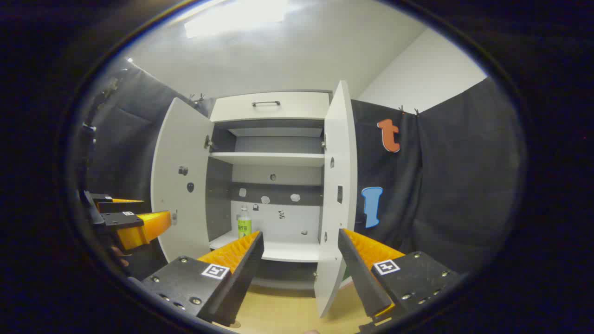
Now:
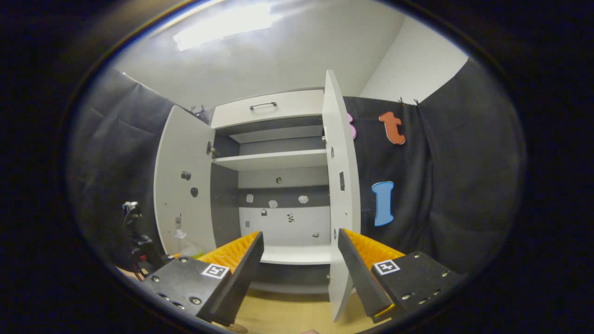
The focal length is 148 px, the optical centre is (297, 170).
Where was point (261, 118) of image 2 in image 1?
[263, 116]
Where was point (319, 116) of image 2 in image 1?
[321, 120]
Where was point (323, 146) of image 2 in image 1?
[321, 151]
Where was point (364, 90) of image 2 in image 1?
[364, 93]
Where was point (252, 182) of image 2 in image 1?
[245, 176]
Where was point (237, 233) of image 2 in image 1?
[228, 226]
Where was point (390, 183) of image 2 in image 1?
[379, 189]
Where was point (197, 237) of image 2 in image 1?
[192, 232]
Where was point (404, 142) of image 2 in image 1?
[398, 150]
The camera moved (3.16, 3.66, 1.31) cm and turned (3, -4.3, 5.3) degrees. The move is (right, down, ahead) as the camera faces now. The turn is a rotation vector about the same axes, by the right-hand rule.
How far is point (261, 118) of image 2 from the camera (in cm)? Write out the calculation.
In image 1: (263, 116)
Lens distortion: too large to triangulate
Estimated depth: about 57.1 cm
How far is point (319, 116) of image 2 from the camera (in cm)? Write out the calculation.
In image 1: (321, 120)
Lens distortion: too large to triangulate
Estimated depth: about 55.6 cm
